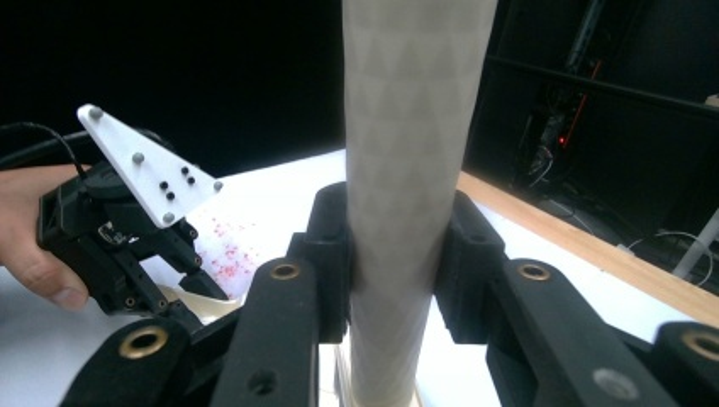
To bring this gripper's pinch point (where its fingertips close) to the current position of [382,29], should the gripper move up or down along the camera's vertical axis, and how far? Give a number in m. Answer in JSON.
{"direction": "up", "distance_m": 0.034}

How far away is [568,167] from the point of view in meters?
1.811

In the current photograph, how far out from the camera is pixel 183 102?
2.565ft

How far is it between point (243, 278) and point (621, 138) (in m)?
1.752

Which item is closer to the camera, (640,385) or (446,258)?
(640,385)

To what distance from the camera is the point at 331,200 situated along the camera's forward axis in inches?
3.75

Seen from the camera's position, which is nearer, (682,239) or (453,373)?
(453,373)

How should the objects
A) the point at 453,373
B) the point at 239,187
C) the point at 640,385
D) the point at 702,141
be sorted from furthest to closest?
1. the point at 702,141
2. the point at 239,187
3. the point at 453,373
4. the point at 640,385

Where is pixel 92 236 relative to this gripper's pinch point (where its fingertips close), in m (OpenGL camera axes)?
(-0.168, -0.013, -0.106)

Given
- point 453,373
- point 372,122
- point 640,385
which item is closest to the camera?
point 640,385

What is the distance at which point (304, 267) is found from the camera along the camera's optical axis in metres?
0.073

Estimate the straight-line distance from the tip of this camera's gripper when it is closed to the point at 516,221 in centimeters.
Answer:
43.3

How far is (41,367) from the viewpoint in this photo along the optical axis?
25.0 cm

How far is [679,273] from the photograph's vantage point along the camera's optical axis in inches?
52.00

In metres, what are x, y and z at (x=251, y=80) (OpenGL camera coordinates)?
(-0.256, 0.294, -0.882)

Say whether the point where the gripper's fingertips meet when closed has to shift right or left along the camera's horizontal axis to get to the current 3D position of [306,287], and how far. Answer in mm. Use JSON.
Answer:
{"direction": "left", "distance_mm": 18}

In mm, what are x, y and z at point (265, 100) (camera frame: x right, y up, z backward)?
(-238, 261, -939)

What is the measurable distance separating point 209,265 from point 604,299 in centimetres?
38.1

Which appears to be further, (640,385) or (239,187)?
(239,187)

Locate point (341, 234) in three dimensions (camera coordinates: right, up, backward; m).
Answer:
(-0.004, -0.007, -0.079)

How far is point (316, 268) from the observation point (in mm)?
77

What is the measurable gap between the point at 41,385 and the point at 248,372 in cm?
28.7

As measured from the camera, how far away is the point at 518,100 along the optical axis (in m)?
1.378

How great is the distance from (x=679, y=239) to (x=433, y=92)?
179.9cm

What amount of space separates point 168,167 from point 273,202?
0.796ft

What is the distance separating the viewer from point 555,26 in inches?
59.76

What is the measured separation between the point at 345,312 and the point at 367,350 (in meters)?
0.024
